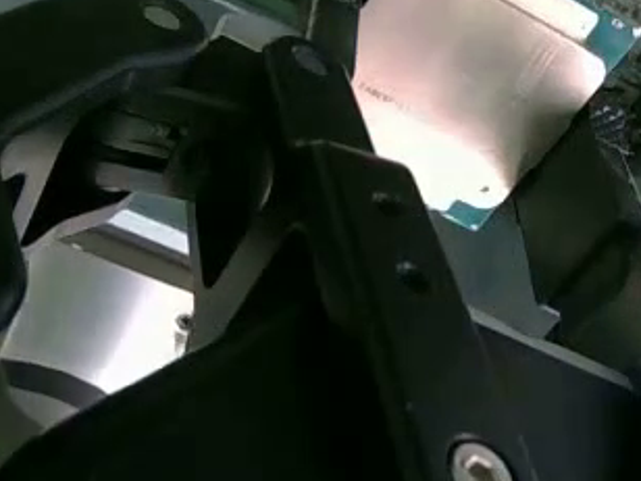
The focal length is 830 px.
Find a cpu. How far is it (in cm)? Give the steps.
Position in the image: (475, 63)
Endpoints: (362, 6), (559, 135)
Span in the image = √((559 - 362)² + (135 - 6)²) = 235 px
True span ≈ 4.3 cm
Distance = focal length · true span / span in the image = 830 · 4.3 / 235 = 15.2 cm
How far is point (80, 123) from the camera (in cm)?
10.0
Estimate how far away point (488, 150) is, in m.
0.150
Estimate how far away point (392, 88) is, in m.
0.143
